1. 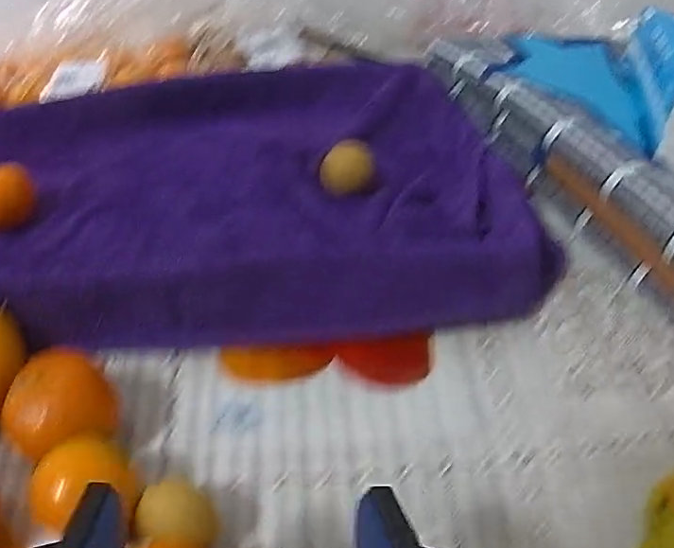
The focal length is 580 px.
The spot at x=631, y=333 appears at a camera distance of 23.1 cm.
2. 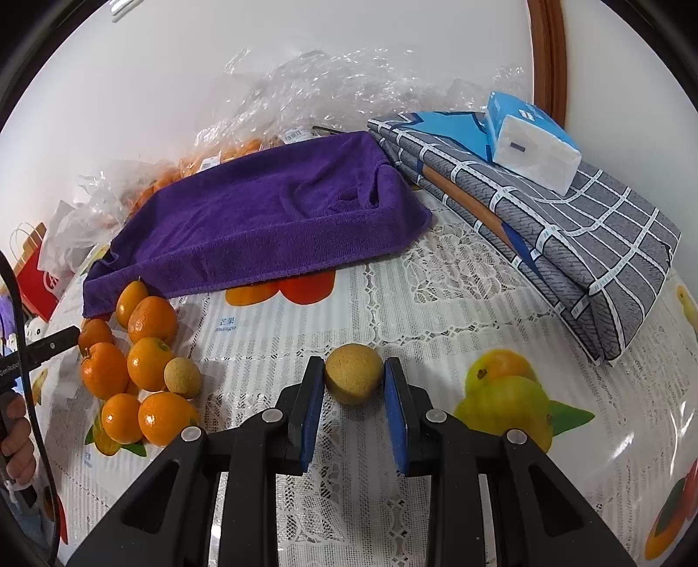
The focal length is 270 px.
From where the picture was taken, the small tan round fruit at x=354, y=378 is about 10.7 cm away.
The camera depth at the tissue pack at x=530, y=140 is 17.3 cm.
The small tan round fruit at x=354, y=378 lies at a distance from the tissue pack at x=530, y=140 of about 24.6 cm.
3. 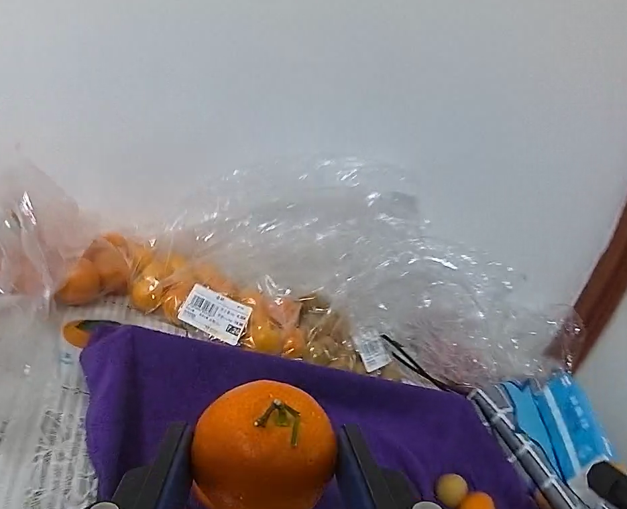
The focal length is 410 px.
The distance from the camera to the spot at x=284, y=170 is 42.2 cm.
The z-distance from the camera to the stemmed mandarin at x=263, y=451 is 9.2 cm.
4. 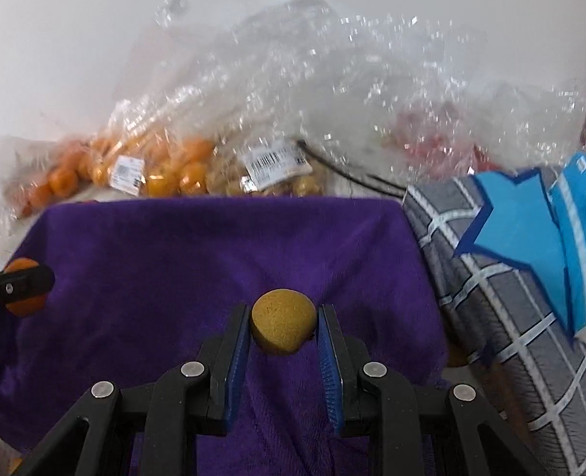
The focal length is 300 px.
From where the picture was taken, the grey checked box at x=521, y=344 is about 10.8 cm away.
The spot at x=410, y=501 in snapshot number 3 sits 7.6 cm from the camera.
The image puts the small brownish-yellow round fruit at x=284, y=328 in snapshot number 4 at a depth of 10.9 cm.
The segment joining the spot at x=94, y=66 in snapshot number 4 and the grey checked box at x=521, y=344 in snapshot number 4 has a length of 49.7 cm.
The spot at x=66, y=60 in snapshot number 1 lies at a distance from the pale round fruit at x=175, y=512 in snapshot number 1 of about 41.2 cm.
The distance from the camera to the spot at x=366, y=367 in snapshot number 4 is 7.8 cm.
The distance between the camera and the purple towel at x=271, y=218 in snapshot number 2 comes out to 23.1 cm.
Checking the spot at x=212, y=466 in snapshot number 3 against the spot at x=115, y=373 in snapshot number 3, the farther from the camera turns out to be the spot at x=115, y=373 in snapshot number 3.
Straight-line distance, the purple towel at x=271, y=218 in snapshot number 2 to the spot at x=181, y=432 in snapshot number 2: 20.5 cm.
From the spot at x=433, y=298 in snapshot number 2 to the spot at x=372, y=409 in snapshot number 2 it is 7.3 cm.
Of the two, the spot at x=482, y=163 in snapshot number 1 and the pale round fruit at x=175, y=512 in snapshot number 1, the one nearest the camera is the pale round fruit at x=175, y=512 in snapshot number 1.
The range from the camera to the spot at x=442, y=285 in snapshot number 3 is 50.0 cm.
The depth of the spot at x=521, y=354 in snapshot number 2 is 12.0 cm.
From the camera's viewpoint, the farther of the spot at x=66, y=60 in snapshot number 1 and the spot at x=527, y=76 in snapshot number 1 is the spot at x=66, y=60 in snapshot number 1.
